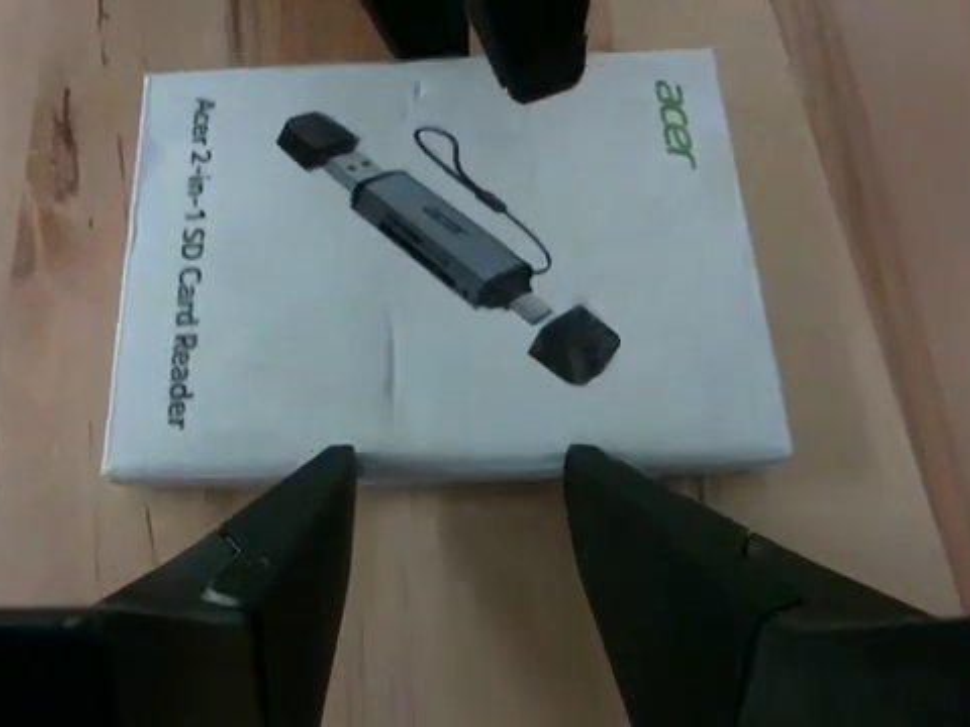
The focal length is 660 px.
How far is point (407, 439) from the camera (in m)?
0.102
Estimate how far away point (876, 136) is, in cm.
12.8
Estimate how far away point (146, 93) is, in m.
0.125
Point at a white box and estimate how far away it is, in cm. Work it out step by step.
Pixel: (304, 346)
Edge pixels: (123, 283), (753, 259)
Size in the image = √((753 - 123)² + (283 - 259)²) = 630 px
True size ≈ 10.7 cm
Depth = focal length · true size / size in the image = 660 · 10.7 / 630 = 11.2 cm
